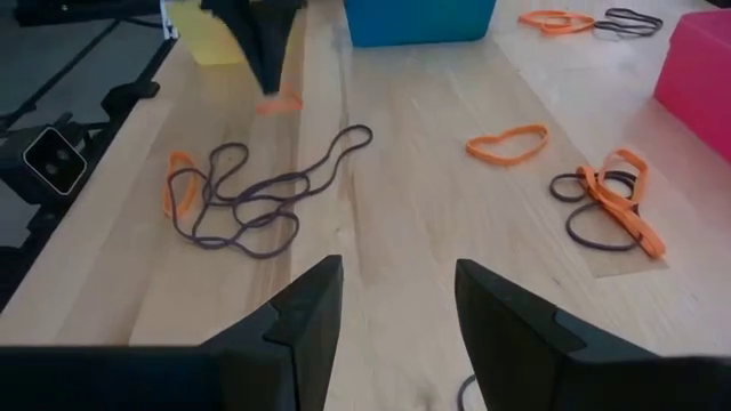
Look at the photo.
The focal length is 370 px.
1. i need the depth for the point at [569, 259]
Approximately 23.0 cm.
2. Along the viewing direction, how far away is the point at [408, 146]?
Approximately 31.7 cm.
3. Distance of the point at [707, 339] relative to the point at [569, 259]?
Approximately 7.4 cm.
